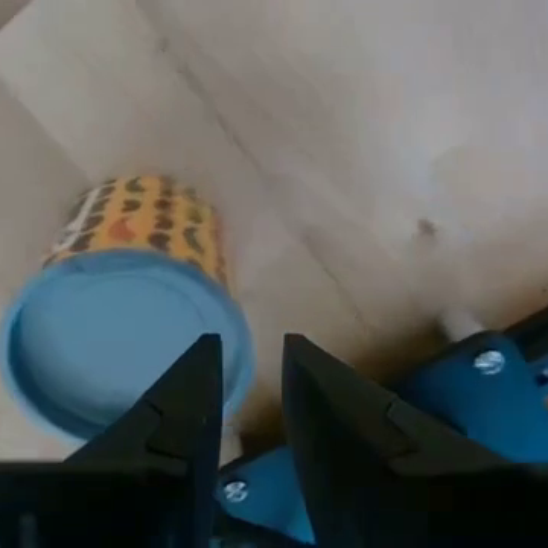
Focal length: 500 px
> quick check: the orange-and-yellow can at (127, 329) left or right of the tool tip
left
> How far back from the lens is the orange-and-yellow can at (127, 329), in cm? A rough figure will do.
12
